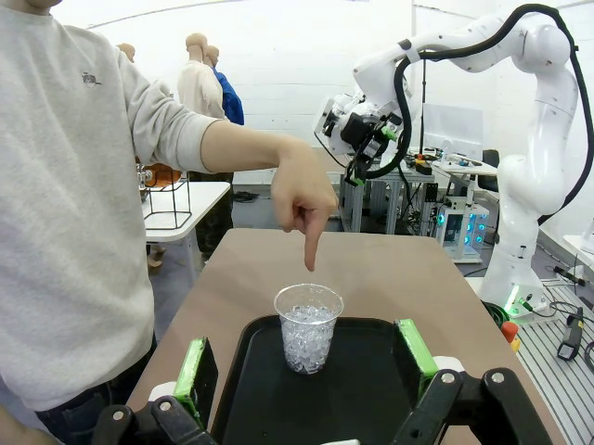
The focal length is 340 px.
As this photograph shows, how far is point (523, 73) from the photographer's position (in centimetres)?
274.3

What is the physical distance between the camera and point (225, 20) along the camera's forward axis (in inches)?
134.33

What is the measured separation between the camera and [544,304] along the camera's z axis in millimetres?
730

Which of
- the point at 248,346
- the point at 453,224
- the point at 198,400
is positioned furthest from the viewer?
the point at 453,224

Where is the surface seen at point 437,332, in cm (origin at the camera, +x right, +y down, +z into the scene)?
(24.1, 18.0, 52.9)

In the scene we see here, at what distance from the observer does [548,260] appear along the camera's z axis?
242.5cm

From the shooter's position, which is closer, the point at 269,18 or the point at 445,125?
the point at 445,125

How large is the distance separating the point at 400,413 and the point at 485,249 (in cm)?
280.2

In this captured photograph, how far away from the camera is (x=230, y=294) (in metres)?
0.632

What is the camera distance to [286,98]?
12.251ft

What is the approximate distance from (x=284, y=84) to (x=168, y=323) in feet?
9.821

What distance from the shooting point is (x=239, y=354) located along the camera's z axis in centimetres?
46.5

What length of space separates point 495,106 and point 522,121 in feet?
1.980

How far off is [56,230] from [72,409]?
10.27 inches

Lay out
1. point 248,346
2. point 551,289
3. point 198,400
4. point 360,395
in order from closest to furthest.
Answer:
point 198,400, point 360,395, point 248,346, point 551,289

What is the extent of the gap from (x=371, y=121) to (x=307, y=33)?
3.525m

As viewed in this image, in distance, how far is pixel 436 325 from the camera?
548mm

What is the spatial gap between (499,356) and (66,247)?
0.647 metres

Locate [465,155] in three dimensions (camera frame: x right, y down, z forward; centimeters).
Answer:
(119.2, -52.0, 215.9)

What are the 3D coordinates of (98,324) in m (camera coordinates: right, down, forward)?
(-0.265, 0.129, 0.380)

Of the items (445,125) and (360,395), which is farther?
(445,125)

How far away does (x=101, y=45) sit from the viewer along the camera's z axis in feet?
1.227

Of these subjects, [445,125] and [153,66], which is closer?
[445,125]
